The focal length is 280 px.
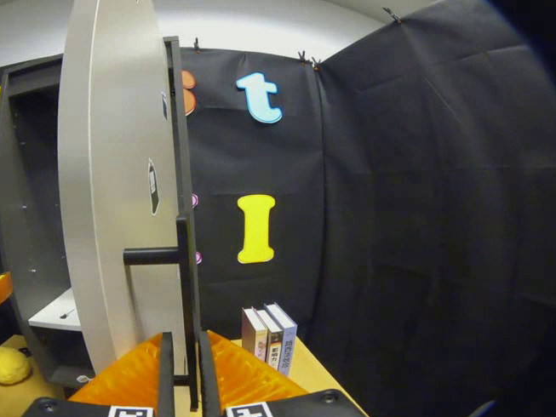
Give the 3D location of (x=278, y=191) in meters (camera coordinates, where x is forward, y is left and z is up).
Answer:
(1.160, -0.005, 0.078)

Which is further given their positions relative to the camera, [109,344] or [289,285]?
[289,285]

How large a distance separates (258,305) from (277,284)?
0.418ft

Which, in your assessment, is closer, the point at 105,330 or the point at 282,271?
the point at 105,330

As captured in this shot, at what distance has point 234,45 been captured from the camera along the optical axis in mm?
1156

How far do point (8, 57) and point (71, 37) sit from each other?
1.264 metres

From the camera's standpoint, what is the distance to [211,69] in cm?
106.5

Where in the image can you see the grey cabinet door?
(109, 187)

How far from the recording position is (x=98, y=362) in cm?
9.1

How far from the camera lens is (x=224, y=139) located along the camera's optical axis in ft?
3.497

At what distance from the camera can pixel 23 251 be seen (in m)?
0.365

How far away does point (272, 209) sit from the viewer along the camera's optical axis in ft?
3.762

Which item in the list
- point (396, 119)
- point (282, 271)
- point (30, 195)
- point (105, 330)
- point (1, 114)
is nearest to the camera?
point (105, 330)

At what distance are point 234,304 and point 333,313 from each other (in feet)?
1.467

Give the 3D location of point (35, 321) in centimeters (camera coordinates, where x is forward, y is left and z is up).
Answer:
(33.6, 45.1, -26.8)

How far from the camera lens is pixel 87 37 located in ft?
0.284

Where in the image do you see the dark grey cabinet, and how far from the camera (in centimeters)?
[22,204], 38.1 centimeters

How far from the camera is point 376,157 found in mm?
1012

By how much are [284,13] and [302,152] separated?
41.57 inches
